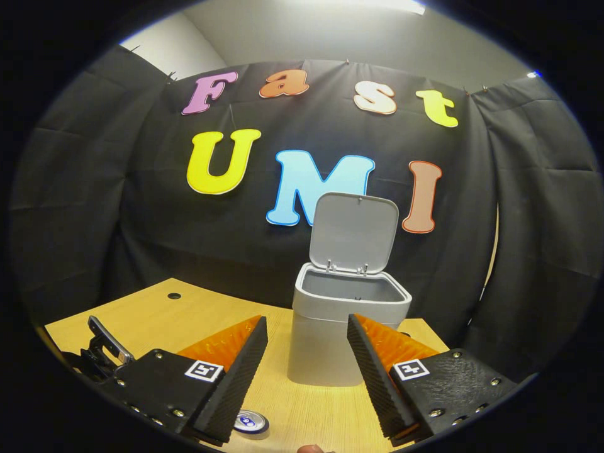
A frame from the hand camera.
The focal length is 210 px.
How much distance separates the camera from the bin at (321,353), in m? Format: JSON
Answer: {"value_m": 0.265}
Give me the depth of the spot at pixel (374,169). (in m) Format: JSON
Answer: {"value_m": 0.634}
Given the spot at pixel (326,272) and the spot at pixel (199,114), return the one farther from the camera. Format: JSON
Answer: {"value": "spot at pixel (199,114)"}
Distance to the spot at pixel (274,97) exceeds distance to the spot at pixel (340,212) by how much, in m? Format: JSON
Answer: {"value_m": 0.241}
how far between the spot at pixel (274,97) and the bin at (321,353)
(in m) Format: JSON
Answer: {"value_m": 0.952}
